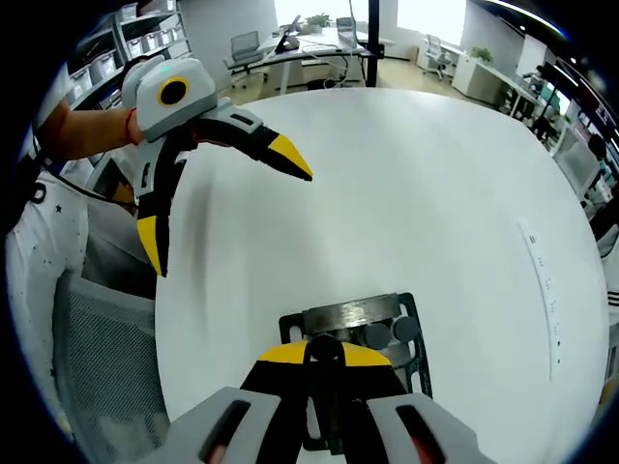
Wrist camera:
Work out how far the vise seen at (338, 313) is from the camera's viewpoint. about 0.153 m
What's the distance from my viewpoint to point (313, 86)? about 1.563 m
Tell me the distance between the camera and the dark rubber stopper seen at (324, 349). about 0.102 m
